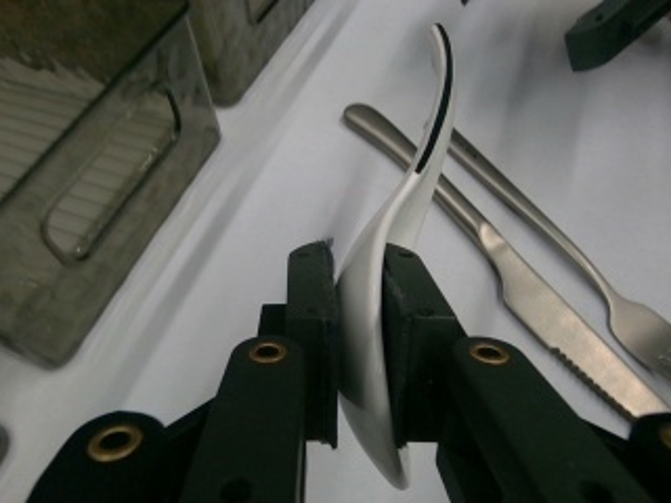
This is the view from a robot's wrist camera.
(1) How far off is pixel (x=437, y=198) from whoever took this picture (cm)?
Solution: 22.5 centimetres.
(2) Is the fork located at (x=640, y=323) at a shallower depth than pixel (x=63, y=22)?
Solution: Yep.
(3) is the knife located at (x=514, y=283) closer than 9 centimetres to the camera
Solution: Nope.
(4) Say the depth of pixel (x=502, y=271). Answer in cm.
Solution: 20.4 centimetres.
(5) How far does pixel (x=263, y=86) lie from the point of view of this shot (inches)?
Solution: 10.9 inches.
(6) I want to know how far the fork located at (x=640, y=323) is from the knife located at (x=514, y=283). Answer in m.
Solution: 0.050 metres.
